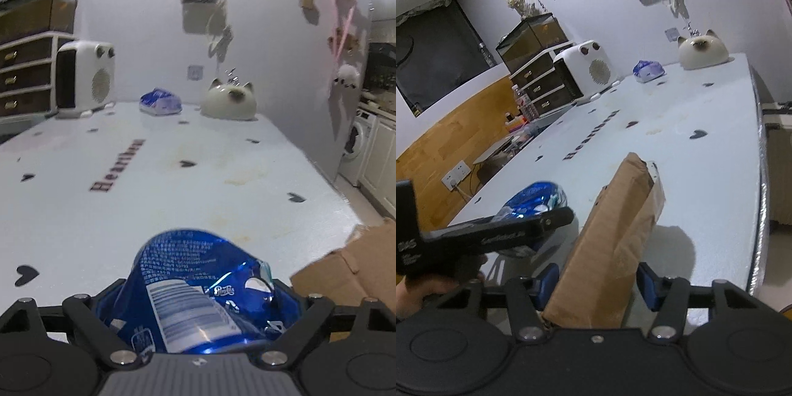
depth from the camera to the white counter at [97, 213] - 26cm.
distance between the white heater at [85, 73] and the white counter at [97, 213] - 56cm.
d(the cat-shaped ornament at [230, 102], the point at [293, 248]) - 58cm.
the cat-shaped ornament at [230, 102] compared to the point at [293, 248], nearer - The point at [293, 248].
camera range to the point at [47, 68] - 65cm.
